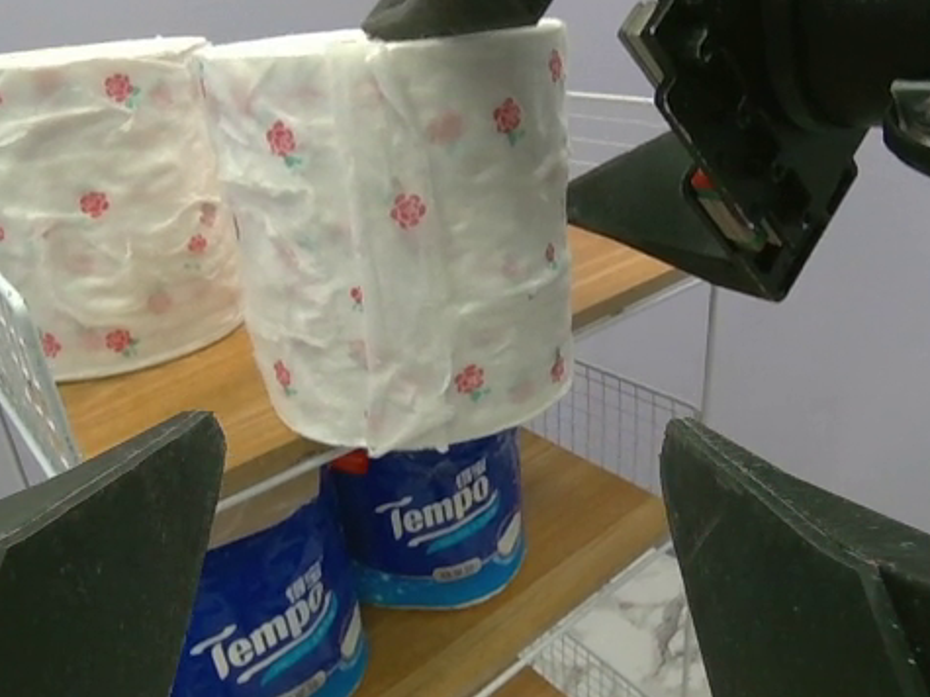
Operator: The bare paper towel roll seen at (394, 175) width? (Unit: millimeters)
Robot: About 95 mm.
